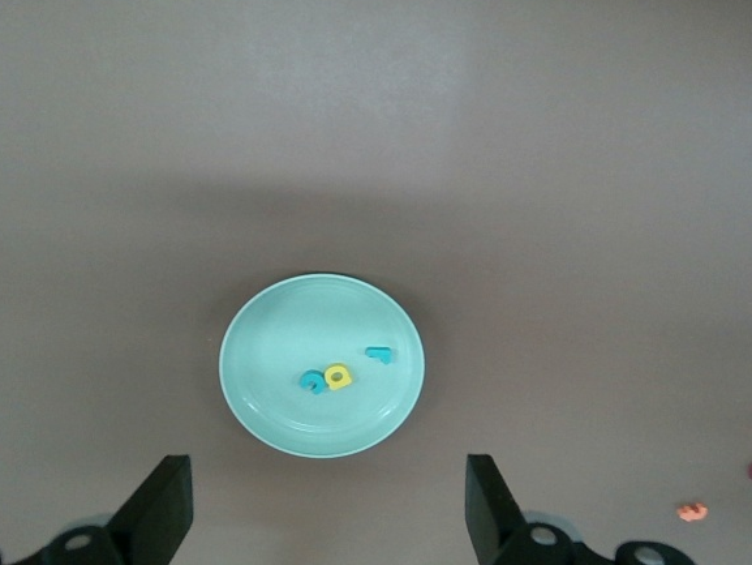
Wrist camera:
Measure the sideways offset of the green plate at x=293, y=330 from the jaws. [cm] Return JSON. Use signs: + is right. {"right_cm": -5.7}
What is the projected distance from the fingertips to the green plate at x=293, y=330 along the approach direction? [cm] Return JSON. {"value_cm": 33.7}
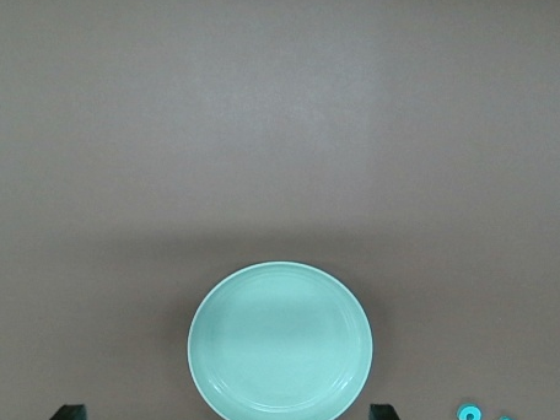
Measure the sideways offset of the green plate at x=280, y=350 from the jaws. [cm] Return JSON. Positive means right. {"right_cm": 3.4}
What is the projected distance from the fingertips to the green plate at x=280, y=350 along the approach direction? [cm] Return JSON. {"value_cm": 36.1}
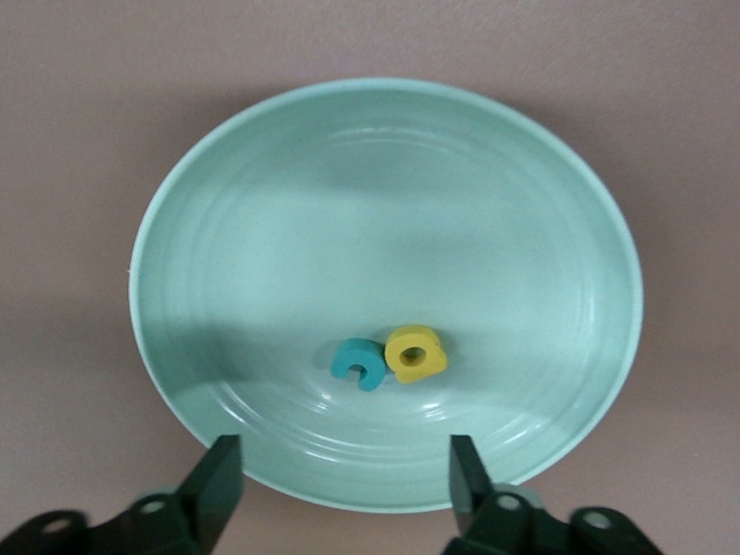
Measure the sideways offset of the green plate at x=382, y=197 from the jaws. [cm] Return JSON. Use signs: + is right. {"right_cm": 1.4}
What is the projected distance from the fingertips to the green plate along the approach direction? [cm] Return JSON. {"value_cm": 1.7}
